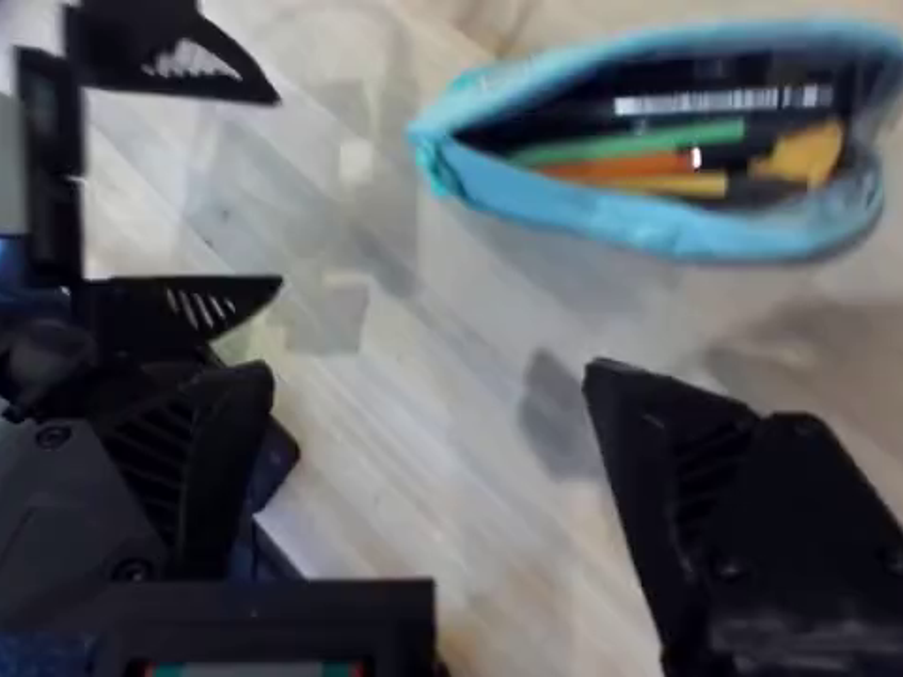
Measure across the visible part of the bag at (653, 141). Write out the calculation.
Physical span ≈ 21.2 cm
Edges: (409, 141), (873, 141)
Apparent span = 873 − 409 = 464 px
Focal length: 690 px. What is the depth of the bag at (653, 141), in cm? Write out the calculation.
Distance = focal length × physical span ÷ apparent span = 690 × 21.2 ÷ 464 = 31.5 cm
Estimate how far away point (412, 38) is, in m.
0.443
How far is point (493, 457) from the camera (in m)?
0.422
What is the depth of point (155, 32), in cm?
32.2
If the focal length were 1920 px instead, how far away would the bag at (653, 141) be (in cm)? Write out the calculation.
Distance = focal length × physical span ÷ apparent span = 1920 × 21.2 ÷ 464 = 87.7 cm
